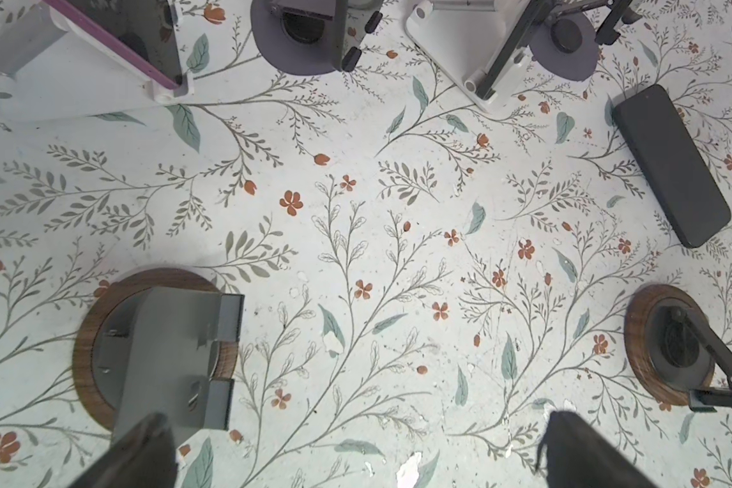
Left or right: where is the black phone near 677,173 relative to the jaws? Easy: right.
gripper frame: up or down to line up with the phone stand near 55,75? To aim directly at the phone stand near 55,75, the end effector must shift, in its own frame, up.
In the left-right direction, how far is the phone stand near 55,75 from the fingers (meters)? I'd say 0.194 meters to the left.
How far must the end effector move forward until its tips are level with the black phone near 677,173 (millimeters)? Looks like 313 millimeters.
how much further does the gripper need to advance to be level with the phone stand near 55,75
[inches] About 8.6 inches, forward only.
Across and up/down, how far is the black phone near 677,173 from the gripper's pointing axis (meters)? The gripper should go 0.307 meters to the right and 0.083 meters down.
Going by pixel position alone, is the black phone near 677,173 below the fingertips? No.
